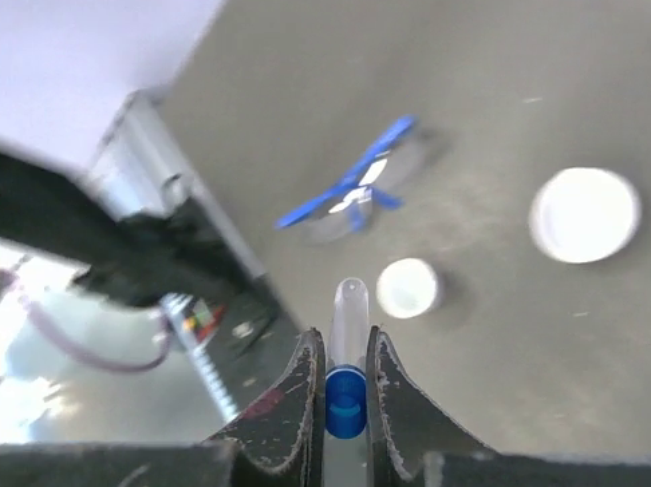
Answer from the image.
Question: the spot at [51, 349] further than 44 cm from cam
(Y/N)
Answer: Y

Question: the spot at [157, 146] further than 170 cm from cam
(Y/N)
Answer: N

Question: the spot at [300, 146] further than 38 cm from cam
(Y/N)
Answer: Y

